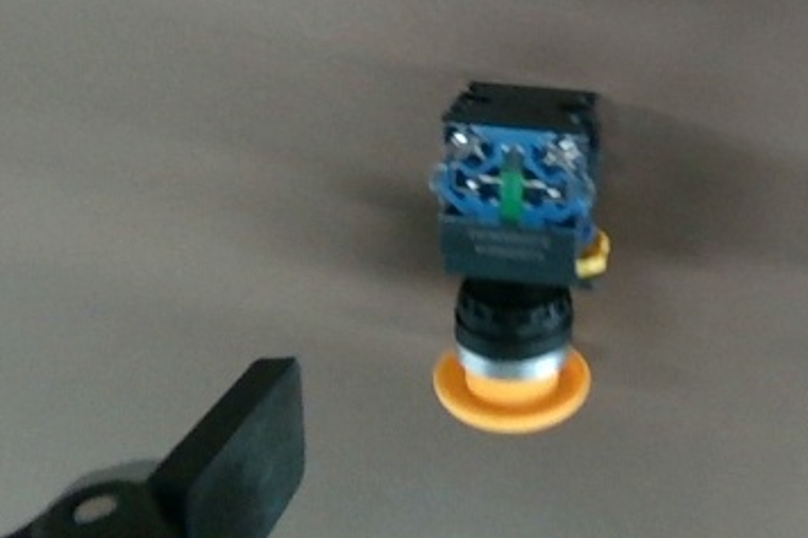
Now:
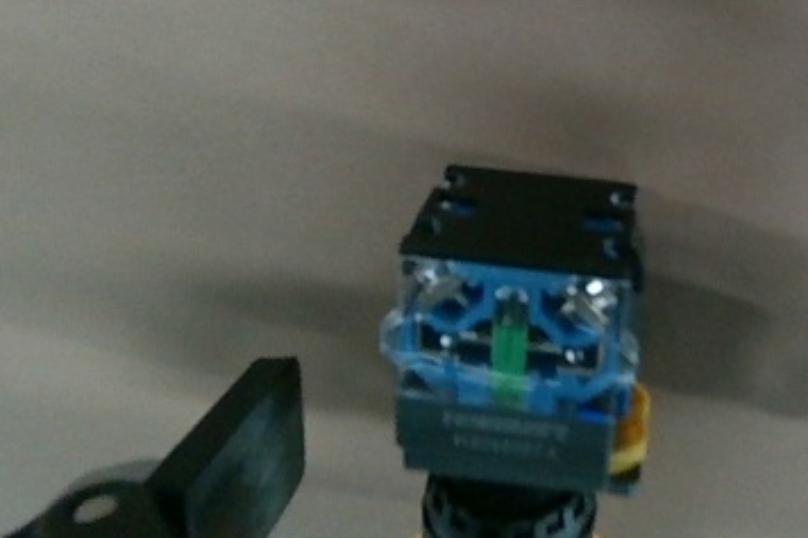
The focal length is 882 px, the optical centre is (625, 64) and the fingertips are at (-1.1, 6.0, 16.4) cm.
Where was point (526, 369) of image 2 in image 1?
[522, 200]
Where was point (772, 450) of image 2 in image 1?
[698, 294]
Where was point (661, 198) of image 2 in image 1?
[612, 102]
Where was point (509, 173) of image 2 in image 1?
[510, 83]
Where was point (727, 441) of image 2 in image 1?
[667, 286]
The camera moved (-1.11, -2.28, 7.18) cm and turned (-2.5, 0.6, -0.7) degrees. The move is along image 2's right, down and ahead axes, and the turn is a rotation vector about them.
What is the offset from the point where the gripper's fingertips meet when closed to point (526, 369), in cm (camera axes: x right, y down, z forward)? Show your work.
In image 1: (522, 200)
Lens distortion: small
Corrected for the turn = (522, 200) rotated by (2.5, -0.6, 0.7) degrees = (512, 160)
Disparity in y = 160 - 369 = -209 px
Pixels from centre = 160 - 64 = 96 px
Depth = (focal length × move down - pixels from centre × move ahead) / disparity = (882 × (-2.28) - 96 × 7.18) / (-209) = (-2010.96 - 689.28) / (-209) = -2700.24 / (-209) = 12.9 cm
Right of the camera = (x - centre x) × depth / focal length = (526 - 625) × 12.9 / 882 = -1.4 cm
Down from the camera = (y - centre y) × depth / focal length = (369 - 64) × 12.9 / 882 = 4.5 cm
Offset = (right, down, depth) - fingertips = (-1.4, 4.5, 12.9) - (-1.1, 6.0, 16.4) = (-0.3, -1.5, -3.5) cm
Would the fingertips close on that exact spot? no
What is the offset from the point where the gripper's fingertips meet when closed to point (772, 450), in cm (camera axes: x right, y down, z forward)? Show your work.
In image 1: (698, 294)
Lens distortion: small
Corrected for the turn = (698, 294) rotated by (2.5, -0.6, 0.7) degrees = (685, 254)
Disparity in y = 254 - 450 = -196 px
Pixels from centre = 254 - 64 = 190 px
Depth = (focal length × move down - pixels from centre × move ahead) / disparity = (882 × (-2.28) - 190 × 7.18) / (-196) = (-2010.96 - 1364.2) / (-196) = -3375.16 / (-196) = 17.2 cm
Right of the camera = (x - centre x) × depth / focal length = (772 - 625) × 17.2 / 882 = 2.9 cm
Down from the camera = (y - centre y) × depth / focal length = (450 - 64) × 17.2 / 882 = 7.5 cm
Offset = (right, down, depth) - fingertips = (2.9, 7.5, 17.2) - (-1.1, 6.0, 16.4) = (4.0, 1.5, 0.8) cm
Would the fingertips close on that exact spot? maybe
